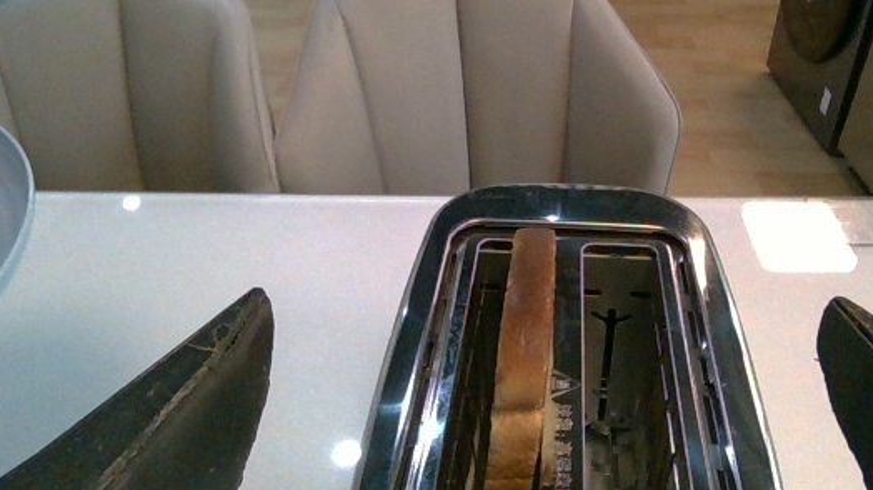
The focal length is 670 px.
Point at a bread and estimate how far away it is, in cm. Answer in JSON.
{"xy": [518, 360], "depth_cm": 24.0}
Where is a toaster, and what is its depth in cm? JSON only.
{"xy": [567, 244], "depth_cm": 34.2}
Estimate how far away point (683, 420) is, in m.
0.261
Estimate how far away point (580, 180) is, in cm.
90.5
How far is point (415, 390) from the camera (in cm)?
27.3
